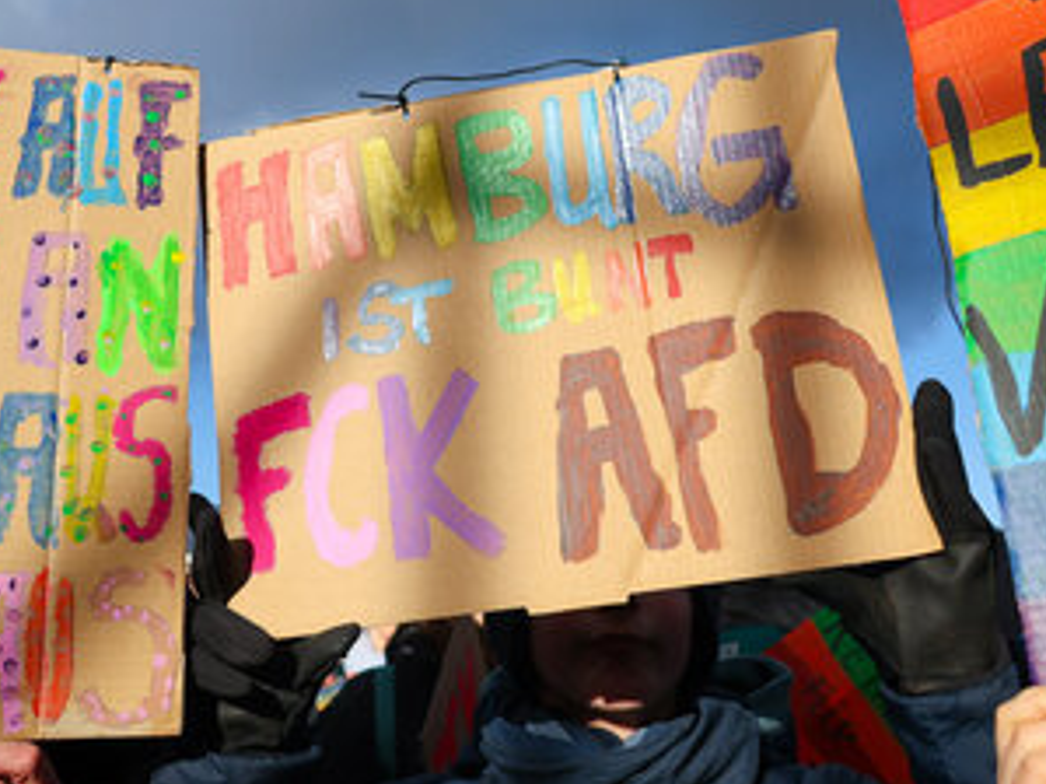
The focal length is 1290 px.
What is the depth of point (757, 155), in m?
0.952
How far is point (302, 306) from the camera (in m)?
0.962
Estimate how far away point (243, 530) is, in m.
0.922
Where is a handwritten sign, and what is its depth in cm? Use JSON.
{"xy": [557, 344], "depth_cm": 92.8}
